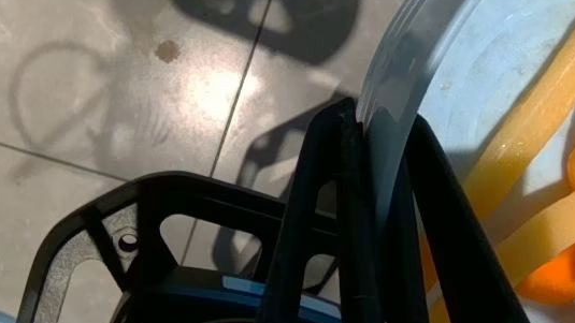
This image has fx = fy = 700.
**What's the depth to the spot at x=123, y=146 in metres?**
0.726 m.

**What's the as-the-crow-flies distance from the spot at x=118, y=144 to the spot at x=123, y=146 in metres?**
0.005 m.

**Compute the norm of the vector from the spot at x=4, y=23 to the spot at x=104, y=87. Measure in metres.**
0.109 m.

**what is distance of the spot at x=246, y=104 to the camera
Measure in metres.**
0.721 m.

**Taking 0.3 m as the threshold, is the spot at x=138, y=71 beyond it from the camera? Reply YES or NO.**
YES.

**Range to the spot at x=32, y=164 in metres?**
0.724 m.

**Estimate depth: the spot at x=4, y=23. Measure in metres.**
0.674 m.

